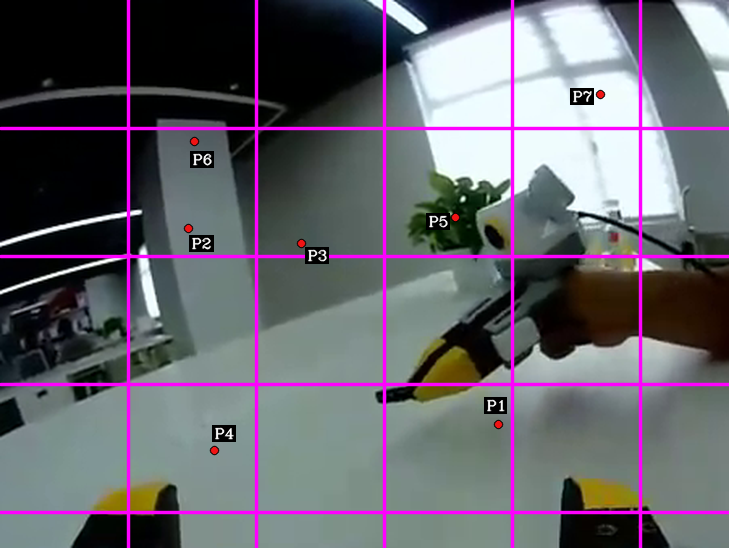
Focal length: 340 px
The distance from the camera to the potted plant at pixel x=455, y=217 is 0.97 meters.
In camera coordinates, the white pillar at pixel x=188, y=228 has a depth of 2.37 meters.
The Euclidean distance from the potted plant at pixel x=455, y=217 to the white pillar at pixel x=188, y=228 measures 2.13 meters.
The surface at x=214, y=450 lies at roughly 0.28 meters from the camera.
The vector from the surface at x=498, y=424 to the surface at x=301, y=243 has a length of 3.18 meters.
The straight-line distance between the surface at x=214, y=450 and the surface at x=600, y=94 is 2.65 meters.
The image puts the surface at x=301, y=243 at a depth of 3.31 meters.
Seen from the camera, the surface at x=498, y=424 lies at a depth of 0.23 meters.
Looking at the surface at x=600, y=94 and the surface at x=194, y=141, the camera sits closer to the surface at x=600, y=94.
